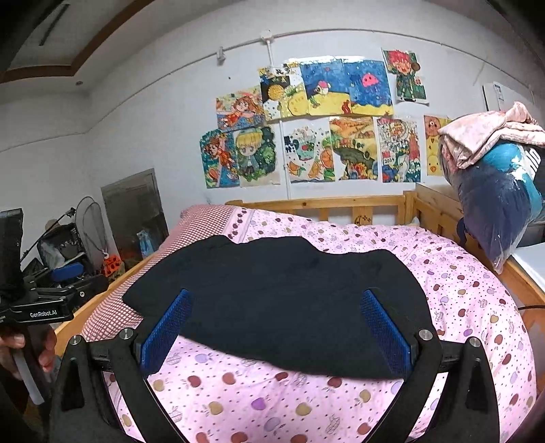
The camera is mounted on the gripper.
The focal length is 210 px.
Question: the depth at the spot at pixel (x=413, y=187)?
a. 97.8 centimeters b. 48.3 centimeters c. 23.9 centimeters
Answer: a. 97.8 centimeters

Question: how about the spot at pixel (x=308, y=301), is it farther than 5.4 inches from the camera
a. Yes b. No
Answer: a. Yes

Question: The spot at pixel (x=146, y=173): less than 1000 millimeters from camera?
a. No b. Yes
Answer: a. No

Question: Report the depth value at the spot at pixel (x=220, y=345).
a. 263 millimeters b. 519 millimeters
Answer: a. 263 millimeters

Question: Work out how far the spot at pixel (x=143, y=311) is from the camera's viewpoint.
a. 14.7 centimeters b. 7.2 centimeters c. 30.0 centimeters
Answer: c. 30.0 centimeters

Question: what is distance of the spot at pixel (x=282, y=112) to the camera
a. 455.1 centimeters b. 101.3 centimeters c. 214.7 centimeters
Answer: b. 101.3 centimeters

